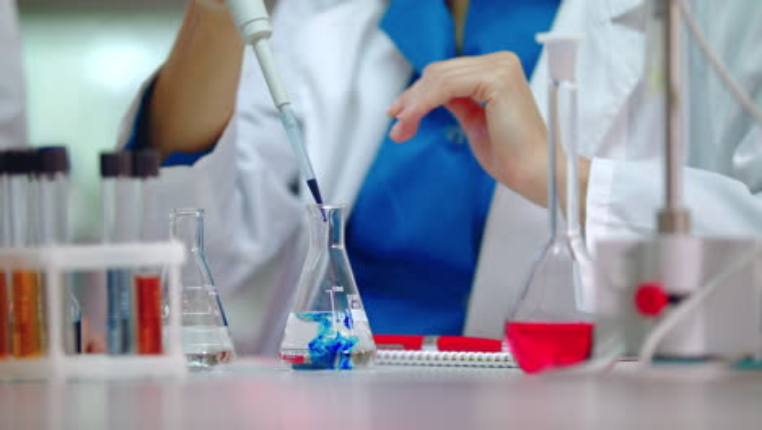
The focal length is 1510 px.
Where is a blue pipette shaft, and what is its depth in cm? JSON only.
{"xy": [287, 114], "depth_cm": 115.2}
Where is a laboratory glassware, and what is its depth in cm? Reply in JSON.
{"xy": [564, 253], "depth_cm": 96.6}
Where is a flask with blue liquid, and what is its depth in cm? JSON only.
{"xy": [328, 303], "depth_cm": 107.9}
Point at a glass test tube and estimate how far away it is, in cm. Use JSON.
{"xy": [57, 223], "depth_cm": 95.4}
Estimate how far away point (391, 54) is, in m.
1.70
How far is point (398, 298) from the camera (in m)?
1.57
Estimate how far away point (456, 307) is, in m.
1.55
